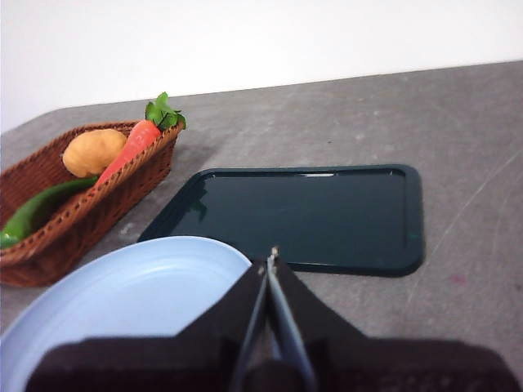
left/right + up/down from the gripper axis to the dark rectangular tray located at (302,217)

Right 3.3 cm; down 7.8 cm.

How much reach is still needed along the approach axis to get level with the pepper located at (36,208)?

Roughly 27.1 cm.

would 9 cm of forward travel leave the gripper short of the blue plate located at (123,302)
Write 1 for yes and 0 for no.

1

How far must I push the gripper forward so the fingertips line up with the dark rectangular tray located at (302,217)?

Roughly 22.0 cm.

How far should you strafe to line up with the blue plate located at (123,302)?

Left 12.2 cm.

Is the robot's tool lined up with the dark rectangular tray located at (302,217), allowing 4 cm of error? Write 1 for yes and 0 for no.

0

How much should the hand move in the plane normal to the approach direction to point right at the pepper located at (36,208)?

Left 25.5 cm; down 9.0 cm.

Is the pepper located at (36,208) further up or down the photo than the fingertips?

Up.

